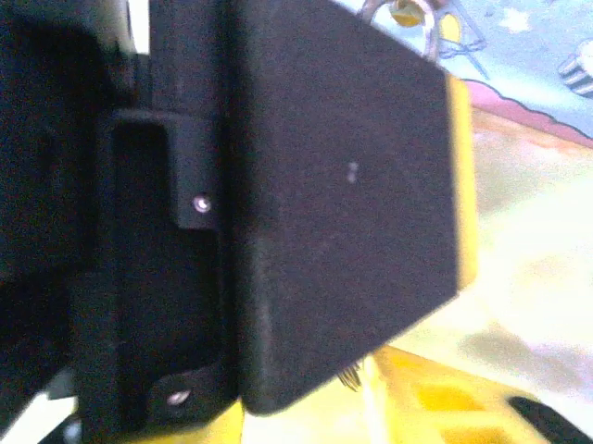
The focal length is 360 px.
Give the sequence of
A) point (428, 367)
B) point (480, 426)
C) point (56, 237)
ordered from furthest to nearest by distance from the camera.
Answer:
point (428, 367), point (480, 426), point (56, 237)

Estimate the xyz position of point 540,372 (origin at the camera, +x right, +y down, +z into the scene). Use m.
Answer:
(0.061, 0.038, 0.089)

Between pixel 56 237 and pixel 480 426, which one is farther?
pixel 480 426

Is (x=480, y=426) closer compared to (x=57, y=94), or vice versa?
(x=57, y=94)

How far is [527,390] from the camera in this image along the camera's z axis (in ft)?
0.293

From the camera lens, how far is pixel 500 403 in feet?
0.201

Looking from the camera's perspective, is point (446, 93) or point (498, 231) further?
point (498, 231)

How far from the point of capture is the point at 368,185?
0.047 m

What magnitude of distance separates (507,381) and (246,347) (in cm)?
8.0

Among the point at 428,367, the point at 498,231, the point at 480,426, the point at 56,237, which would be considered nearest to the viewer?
the point at 56,237

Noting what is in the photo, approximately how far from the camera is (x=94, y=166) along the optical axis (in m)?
0.039

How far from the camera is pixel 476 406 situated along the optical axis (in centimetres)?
6.1

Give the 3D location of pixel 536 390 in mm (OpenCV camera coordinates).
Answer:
(59, 42, 89)

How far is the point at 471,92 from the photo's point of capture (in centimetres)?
12.2

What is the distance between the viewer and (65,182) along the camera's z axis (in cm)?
3.4

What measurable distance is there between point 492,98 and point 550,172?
0.101 ft

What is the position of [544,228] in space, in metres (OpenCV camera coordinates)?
(0.069, 0.002, 0.100)

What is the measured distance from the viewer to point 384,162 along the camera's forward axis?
0.049 meters

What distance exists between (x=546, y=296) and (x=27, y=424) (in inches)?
6.35

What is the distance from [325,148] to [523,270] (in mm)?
82

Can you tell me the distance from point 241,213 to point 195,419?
2.6cm

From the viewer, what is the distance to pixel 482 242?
103 millimetres

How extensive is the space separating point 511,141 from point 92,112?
11.5cm
